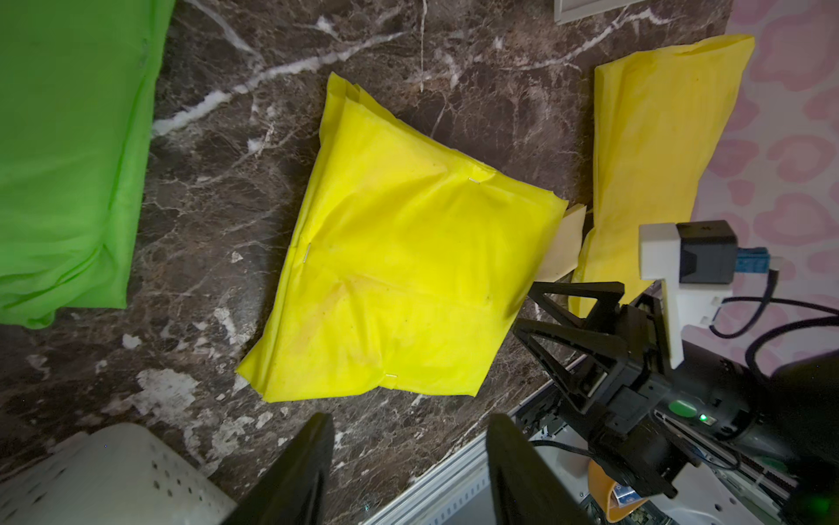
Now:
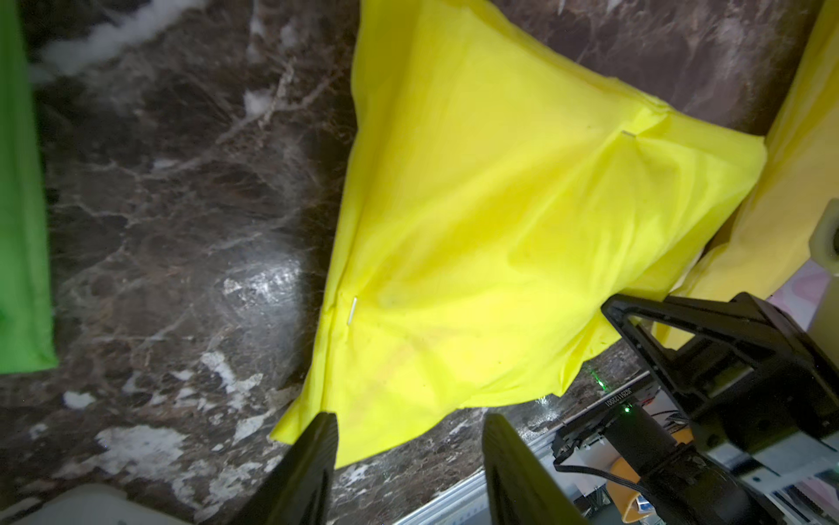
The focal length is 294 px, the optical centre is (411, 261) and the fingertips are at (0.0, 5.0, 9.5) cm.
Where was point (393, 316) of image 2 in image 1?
[332, 260]
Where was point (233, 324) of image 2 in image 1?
[236, 286]
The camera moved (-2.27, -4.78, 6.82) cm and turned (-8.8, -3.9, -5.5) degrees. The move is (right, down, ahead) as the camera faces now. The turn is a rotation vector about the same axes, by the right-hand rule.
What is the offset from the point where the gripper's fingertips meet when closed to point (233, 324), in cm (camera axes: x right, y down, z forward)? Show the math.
Same point in image 1: (236, 286)
Lens distortion: small
With the camera's turn undone = (236, 286) rotated by (8.8, 3.9, 5.5) degrees = (262, 225)
Disparity in y = 225 - 324 = -99 px
Pixels from centre = 225 - 261 = -36 px
Depth = (focal length * move down - pixels from centre * move ahead) / disparity = (294 * (-4.78) - (-36) * 6.82) / (-99) = (-1405.32 - (-245.52)) / (-99) = -1159.8 / (-99) = 11.7 cm
Right of the camera ~ -7.1 cm
Down from the camera ~ 2.3 cm
From the fingertips = (right, down, depth) - fingertips = (-7.1, 2.3, 11.7) - (0.0, 5.0, 9.5) = (-7.1, -2.7, 2.2) cm
Between the fingers? no
